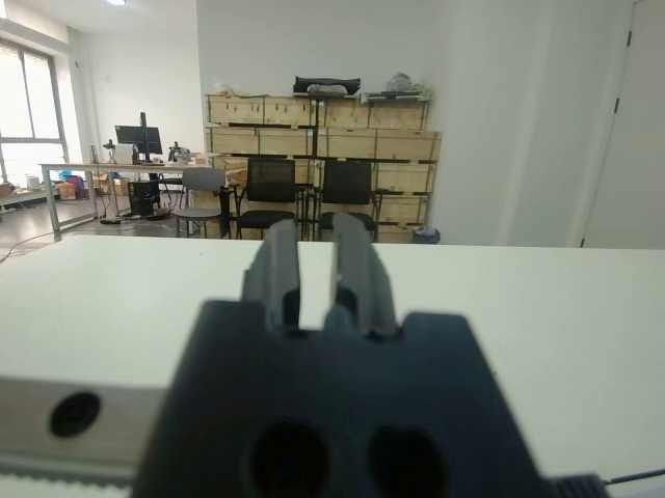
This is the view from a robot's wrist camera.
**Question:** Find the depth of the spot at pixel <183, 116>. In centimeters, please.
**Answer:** 378 centimeters.

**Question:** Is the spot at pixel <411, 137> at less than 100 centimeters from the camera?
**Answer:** No.

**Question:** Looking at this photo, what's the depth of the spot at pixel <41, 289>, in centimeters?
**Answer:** 40 centimeters.

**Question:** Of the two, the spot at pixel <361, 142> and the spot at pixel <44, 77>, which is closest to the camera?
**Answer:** The spot at pixel <361, 142>.

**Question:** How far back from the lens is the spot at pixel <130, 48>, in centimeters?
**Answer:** 365 centimeters.

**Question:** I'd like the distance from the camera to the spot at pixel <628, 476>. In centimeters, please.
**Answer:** 16 centimeters.

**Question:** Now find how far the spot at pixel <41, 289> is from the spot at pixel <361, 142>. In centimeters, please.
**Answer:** 250 centimeters.

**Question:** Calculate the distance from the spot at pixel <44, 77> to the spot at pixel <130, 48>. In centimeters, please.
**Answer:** 117 centimeters.

